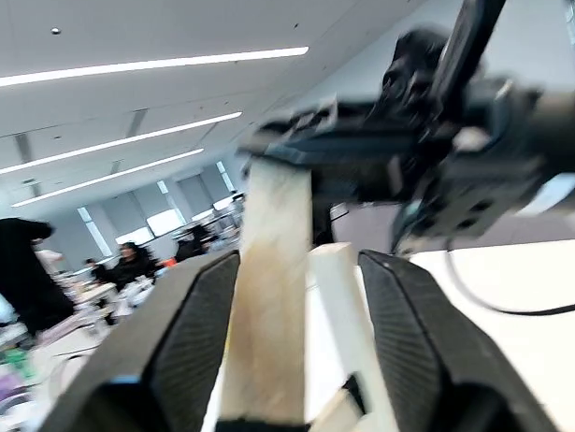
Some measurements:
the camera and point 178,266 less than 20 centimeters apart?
yes
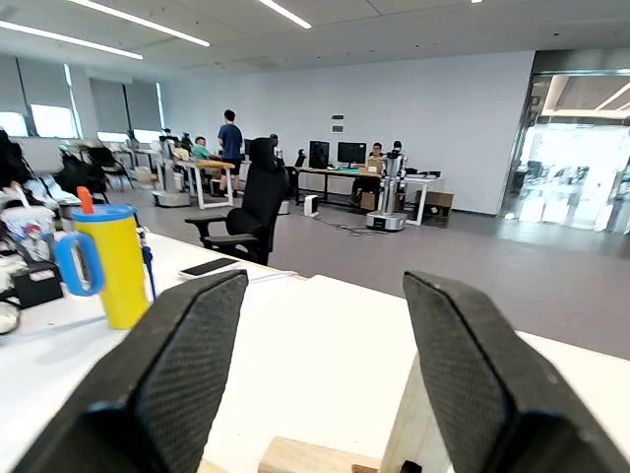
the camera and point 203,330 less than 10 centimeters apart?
yes
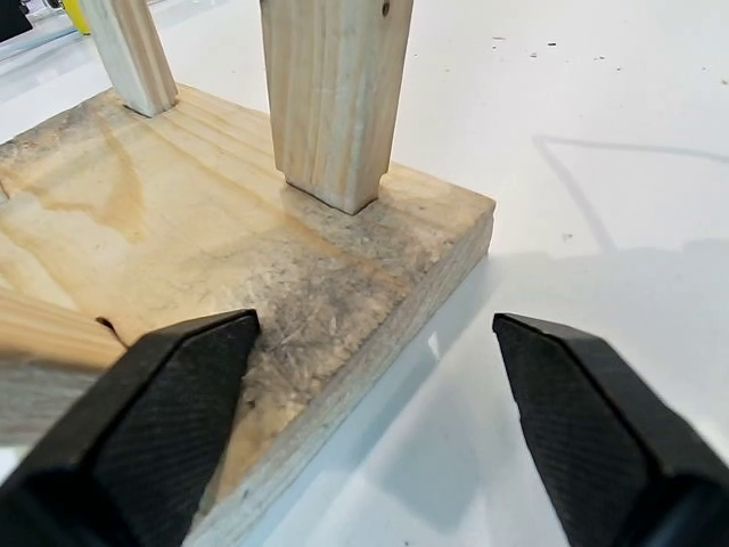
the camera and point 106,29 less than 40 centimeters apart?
yes
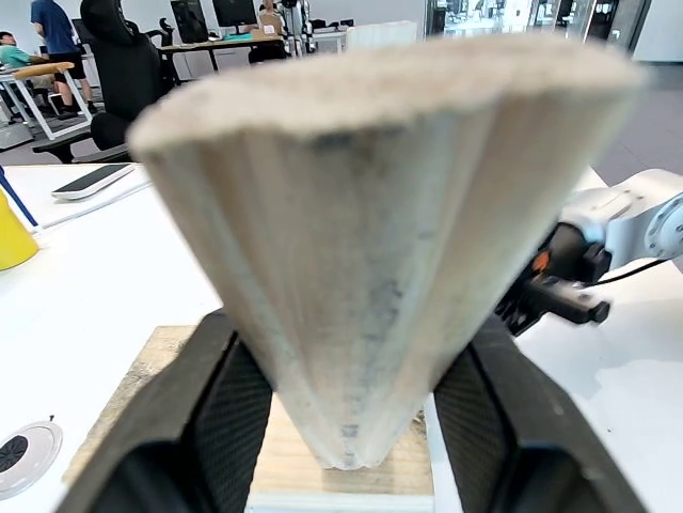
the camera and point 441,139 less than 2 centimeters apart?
no
